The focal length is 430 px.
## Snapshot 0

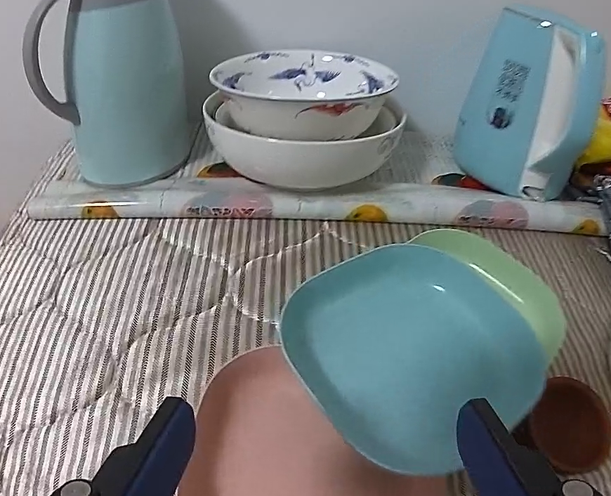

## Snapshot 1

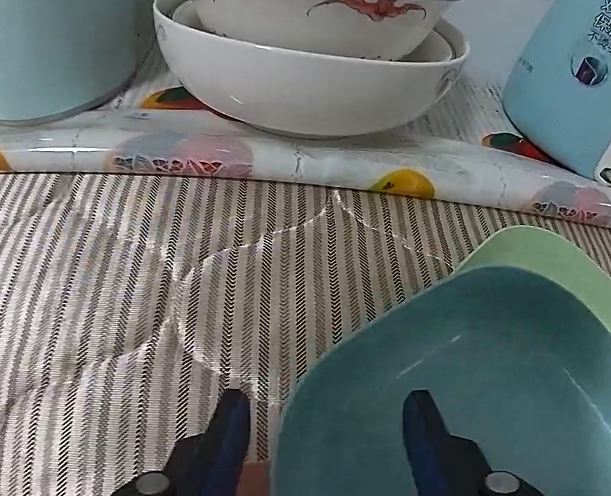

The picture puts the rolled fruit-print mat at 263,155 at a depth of 22.4cm.
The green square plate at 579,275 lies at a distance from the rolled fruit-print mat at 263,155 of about 18.3cm.
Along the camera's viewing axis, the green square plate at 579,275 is 20.2cm out.
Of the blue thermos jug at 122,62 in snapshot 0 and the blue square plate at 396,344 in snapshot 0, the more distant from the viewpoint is the blue thermos jug.
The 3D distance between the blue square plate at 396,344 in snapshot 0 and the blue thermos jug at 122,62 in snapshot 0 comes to 32.5cm.
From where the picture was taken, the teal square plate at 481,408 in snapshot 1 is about 13.6cm away.
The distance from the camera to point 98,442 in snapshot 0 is 23.1cm.
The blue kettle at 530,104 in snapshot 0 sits 36.7cm from the camera.
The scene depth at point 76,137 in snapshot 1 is 21.0cm.
